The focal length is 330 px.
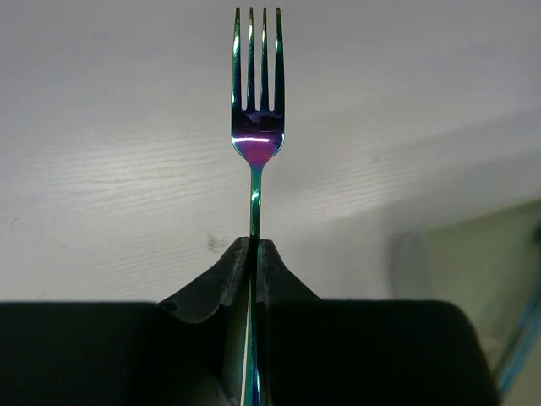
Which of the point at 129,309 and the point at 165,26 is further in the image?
the point at 165,26

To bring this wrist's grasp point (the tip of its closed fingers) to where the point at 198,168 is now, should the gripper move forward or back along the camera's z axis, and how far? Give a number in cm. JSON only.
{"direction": "forward", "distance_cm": 9.1}

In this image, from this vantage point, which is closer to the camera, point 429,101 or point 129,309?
point 129,309

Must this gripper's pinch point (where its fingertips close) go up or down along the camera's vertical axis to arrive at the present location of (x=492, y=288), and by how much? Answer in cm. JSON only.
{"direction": "down", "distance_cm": 4.7}

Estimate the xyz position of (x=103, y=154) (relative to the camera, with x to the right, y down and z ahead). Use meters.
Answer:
(-0.117, -0.038, 0.234)

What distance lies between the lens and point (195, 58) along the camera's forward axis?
0.238m

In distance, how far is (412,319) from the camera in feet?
0.108

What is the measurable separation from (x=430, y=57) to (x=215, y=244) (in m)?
0.218

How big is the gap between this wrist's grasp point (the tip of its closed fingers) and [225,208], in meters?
0.098

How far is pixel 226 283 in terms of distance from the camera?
9.4cm

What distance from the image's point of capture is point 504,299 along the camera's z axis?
0.855 ft

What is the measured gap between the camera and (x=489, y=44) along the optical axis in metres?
0.256

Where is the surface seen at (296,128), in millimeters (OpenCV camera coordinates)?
(22, -59, 245)

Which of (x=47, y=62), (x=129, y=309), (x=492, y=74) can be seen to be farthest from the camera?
(x=492, y=74)

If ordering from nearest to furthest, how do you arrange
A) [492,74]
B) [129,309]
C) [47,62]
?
[129,309] < [47,62] < [492,74]

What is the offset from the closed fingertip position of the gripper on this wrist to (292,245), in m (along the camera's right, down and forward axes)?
(0.024, 0.011, 0.097)

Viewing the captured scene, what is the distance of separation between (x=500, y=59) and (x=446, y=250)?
156 millimetres

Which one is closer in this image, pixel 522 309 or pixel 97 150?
pixel 97 150

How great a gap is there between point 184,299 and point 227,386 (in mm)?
36

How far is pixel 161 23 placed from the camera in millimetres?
236

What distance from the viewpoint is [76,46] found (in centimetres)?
23.1

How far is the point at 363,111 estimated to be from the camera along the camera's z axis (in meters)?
0.249

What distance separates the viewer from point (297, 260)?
9.73 inches

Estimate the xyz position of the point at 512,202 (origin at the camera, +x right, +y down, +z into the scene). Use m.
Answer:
(0.196, -0.005, 0.260)

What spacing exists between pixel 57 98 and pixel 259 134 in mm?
182

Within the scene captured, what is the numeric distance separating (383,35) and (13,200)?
0.973 ft

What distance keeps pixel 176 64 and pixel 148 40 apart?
2.6cm
